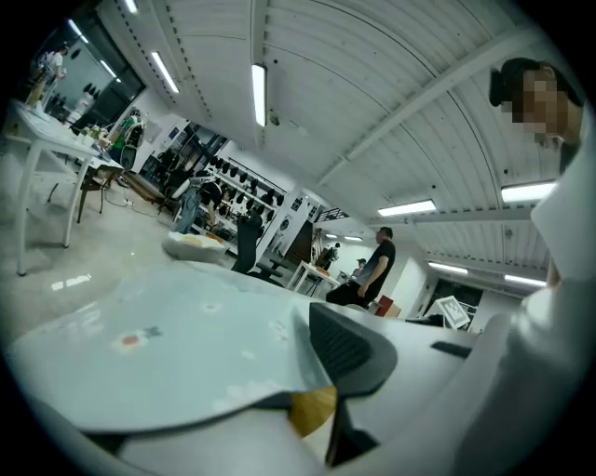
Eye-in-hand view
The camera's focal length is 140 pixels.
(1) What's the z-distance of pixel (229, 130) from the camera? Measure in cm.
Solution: 324.6
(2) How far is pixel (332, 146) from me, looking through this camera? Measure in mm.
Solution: 2343
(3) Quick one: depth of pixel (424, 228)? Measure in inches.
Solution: 108.7
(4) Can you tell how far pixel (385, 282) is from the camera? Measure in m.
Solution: 3.907
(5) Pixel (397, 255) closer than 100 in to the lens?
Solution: Nope.
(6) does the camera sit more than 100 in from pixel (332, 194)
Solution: Yep.
